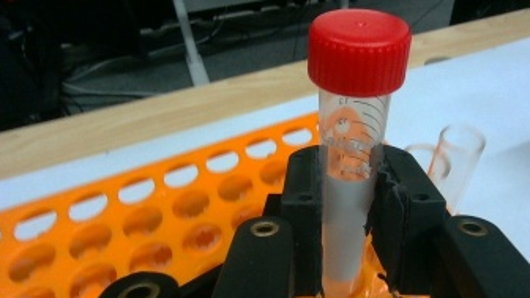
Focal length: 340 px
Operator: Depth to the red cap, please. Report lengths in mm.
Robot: 64
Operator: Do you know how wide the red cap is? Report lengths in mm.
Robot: 19
